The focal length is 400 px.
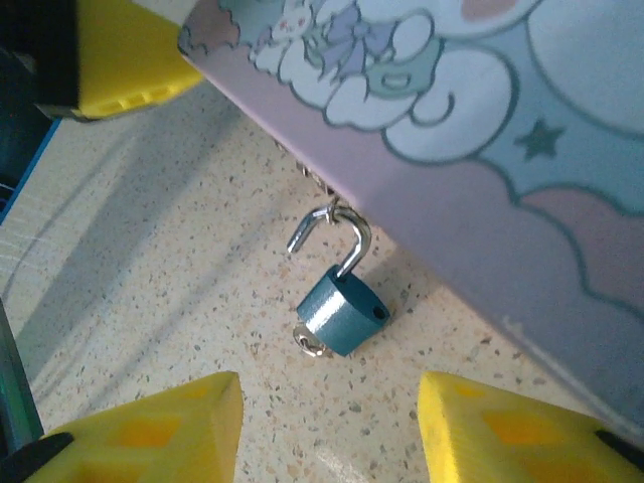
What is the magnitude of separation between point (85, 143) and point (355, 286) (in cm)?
38.2

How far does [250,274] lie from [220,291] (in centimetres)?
2.0

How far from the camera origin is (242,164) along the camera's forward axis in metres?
0.221

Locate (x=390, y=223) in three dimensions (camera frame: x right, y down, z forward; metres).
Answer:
(0.011, -0.003, 0.064)

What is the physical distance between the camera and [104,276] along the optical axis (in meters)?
0.271

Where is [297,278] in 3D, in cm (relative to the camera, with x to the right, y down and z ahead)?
(-1.1, 1.4, 16.8)

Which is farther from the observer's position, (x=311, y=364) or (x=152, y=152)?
(x=152, y=152)

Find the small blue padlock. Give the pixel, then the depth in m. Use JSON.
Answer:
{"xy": [342, 310], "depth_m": 0.124}

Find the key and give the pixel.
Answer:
(313, 342)

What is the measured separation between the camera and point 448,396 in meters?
0.076

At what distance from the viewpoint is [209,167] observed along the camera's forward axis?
240mm

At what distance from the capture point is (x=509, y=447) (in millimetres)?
60

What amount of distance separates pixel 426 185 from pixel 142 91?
0.527 feet

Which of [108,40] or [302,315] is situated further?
[108,40]

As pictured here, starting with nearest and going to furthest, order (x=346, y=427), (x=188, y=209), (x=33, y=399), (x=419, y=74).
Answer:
(x=419, y=74) < (x=346, y=427) < (x=188, y=209) < (x=33, y=399)

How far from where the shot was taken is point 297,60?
9.1 cm

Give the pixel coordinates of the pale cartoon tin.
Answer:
(483, 151)

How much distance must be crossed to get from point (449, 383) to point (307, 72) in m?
0.074

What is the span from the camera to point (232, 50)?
0.362 feet

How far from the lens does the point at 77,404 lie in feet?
0.765
